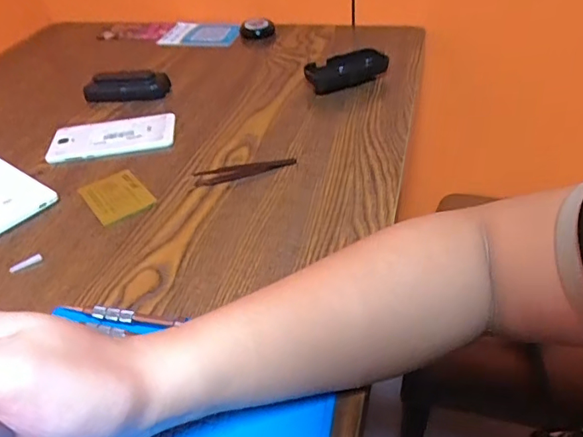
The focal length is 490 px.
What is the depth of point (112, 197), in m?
0.494
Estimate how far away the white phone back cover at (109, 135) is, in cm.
58.0
